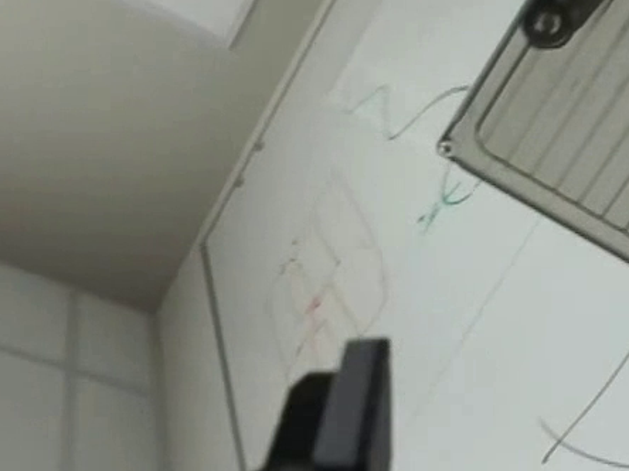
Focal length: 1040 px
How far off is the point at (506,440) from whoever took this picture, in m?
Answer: 1.117
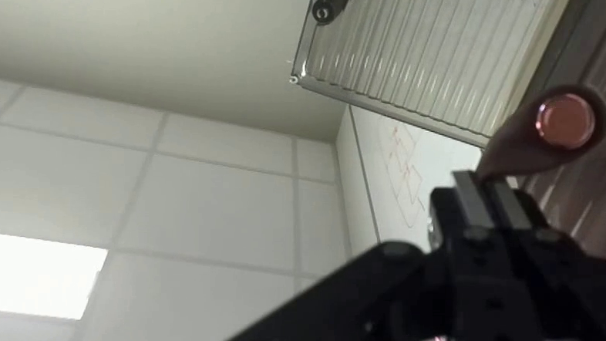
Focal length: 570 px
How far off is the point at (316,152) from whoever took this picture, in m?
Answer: 2.705
